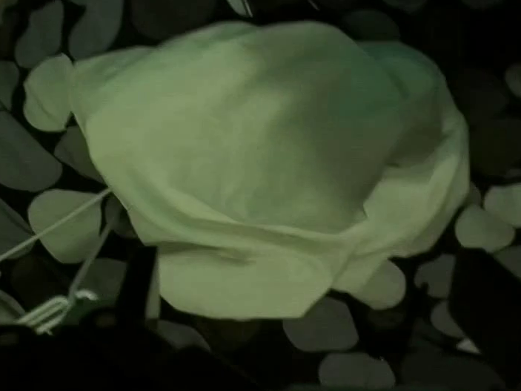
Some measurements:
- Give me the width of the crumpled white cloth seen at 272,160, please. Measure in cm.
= 28.6
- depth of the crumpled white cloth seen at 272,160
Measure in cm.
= 40.6
